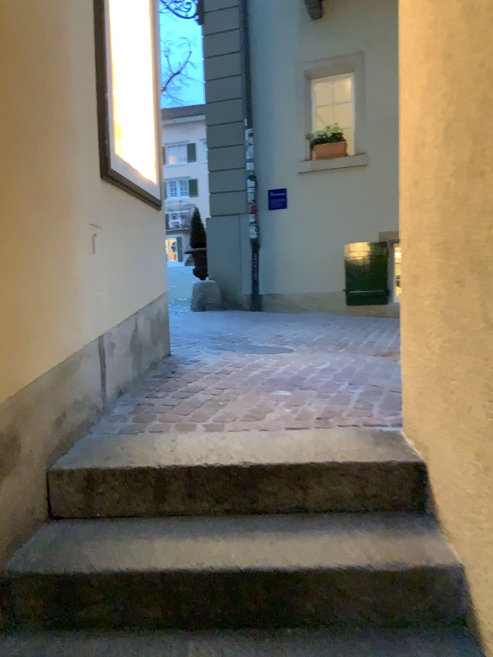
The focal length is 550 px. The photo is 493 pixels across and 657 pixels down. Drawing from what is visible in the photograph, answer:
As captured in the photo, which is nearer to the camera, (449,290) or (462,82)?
(462,82)

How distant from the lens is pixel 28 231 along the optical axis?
5.75ft

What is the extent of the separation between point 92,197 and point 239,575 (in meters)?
1.64

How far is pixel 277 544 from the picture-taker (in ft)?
5.17

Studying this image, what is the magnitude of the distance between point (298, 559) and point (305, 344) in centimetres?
289

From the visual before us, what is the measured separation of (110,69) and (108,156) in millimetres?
442

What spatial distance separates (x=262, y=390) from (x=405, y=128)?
1423 millimetres

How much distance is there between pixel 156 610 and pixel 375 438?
93cm

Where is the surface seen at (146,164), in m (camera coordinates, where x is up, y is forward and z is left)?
(0.99, 3.43, 0.62)

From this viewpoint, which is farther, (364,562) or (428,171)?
(428,171)

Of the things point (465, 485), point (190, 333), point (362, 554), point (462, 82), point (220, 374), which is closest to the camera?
point (462, 82)

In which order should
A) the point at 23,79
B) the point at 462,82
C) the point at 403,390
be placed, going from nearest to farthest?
the point at 462,82
the point at 23,79
the point at 403,390

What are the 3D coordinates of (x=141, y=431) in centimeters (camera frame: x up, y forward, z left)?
(-44, 217, 42)

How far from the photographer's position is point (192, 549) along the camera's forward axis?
1566mm

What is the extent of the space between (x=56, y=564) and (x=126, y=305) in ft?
5.04

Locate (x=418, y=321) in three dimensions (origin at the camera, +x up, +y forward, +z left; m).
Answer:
(0.00, 1.73, -0.55)

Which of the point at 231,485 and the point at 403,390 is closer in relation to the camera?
the point at 231,485

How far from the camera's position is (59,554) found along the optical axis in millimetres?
1569

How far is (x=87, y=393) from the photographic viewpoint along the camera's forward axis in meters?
2.24

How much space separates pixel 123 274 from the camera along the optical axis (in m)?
2.83

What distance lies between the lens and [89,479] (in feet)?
6.04

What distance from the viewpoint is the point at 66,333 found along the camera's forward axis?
2.05 m

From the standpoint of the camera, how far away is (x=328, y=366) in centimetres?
328
